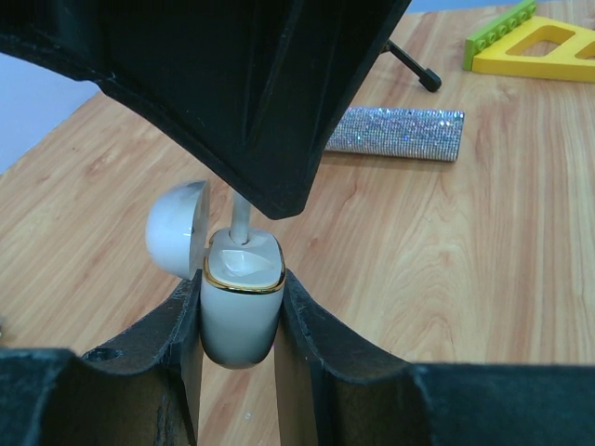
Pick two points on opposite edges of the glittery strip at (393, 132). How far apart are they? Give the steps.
Real size ≈ 3.8 cm
Edge pixels: (392, 156), (396, 109)
Size in the image = √((396 - 392)² + (156 - 109)²) = 47 px
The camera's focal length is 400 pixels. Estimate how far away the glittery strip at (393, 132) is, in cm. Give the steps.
Distance = focal length · real size / size in the image = 400 · 3.8 / 47 = 32.3 cm
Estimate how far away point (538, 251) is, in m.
0.252
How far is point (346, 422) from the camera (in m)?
0.054
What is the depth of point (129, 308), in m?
0.310
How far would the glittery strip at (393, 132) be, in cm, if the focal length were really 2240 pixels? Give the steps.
Distance = focal length · real size / size in the image = 2240 · 3.8 / 47 = 181.1 cm
